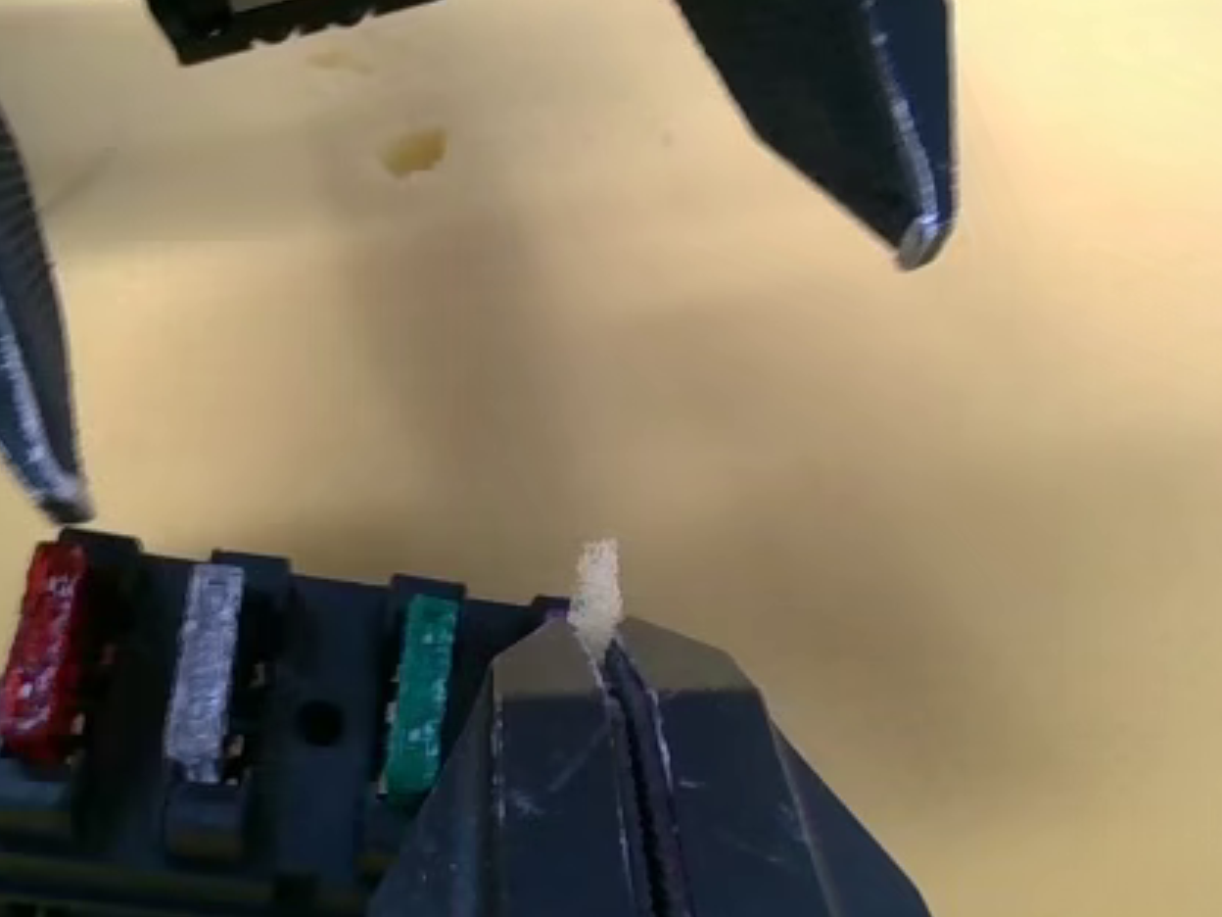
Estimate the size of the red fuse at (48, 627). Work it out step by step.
Real size ≈ 2.2 cm
Endpoints: (33, 761), (58, 542)
Apparent size = √((58 - 33)² + (761 - 542)²) = 220 px
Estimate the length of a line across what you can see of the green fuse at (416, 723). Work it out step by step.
Real size ≈ 2.1 cm
Endpoints: (407, 804), (432, 597)
Apparent size = √((432 - 407)² + (804 - 597)²) = 209 px
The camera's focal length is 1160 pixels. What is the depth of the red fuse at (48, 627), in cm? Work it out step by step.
Depth = focal length · real size / apparent size = 1160 · 2.2 / 220 = 11.6 cm
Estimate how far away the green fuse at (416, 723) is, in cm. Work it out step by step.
Depth = focal length · real size / apparent size = 1160 · 2.1 / 209 = 11.7 cm
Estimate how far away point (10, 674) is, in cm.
11.0
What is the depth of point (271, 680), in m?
0.121
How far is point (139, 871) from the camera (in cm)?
11.0
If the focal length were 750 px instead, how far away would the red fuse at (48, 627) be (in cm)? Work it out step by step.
Depth = focal length · real size / apparent size = 750 · 2.2 / 220 = 7.5 cm
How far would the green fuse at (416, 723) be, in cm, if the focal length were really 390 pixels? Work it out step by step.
Depth = focal length · real size / apparent size = 390 · 2.1 / 209 = 3.9 cm
